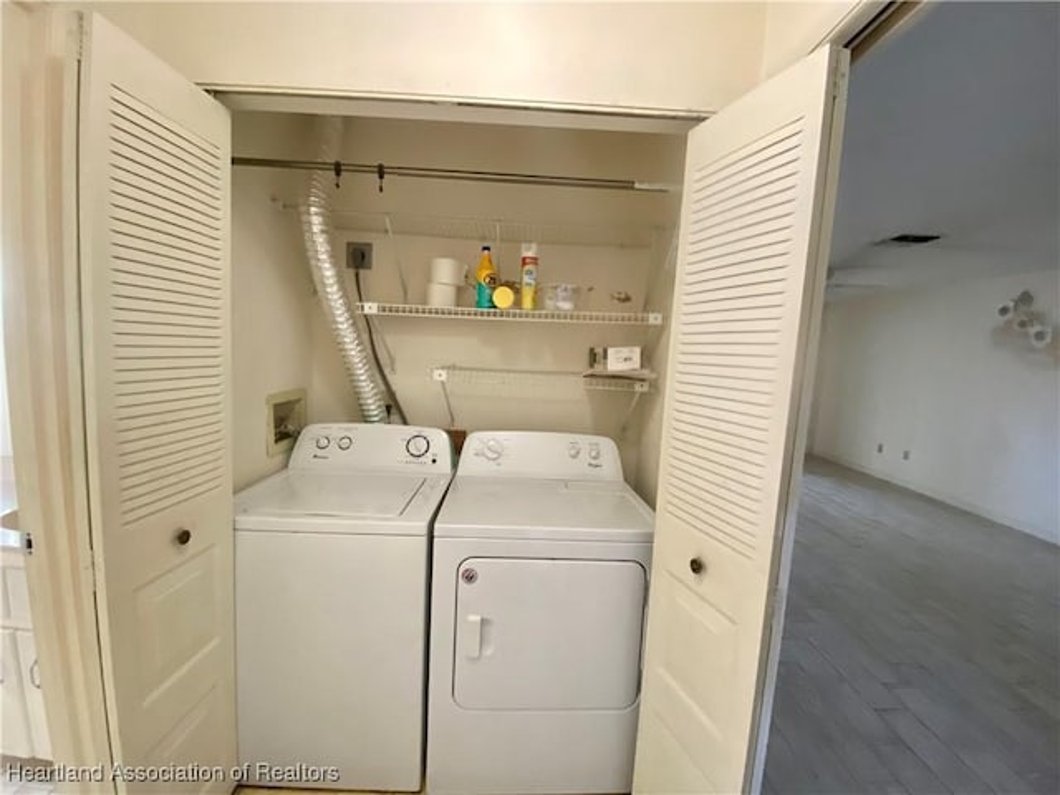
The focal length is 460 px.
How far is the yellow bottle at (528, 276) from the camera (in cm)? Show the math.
Endpoints: (530, 242), (528, 310)
Real size ≈ 28.2 cm
Size in the image = sqrt((530 - 528)^2 + (310 - 242)^2) = 68 px
Depth = focal length * real size / size in the image = 460 * 28.2 / 68 = 190.8 cm
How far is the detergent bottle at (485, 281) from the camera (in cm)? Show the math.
Endpoints: (485, 244), (485, 309)
Real size ≈ 27.6 cm
Size in the image = 309 - 244 = 65 px
Depth = focal length * real size / size in the image = 460 * 27.6 / 65 = 195.3 cm
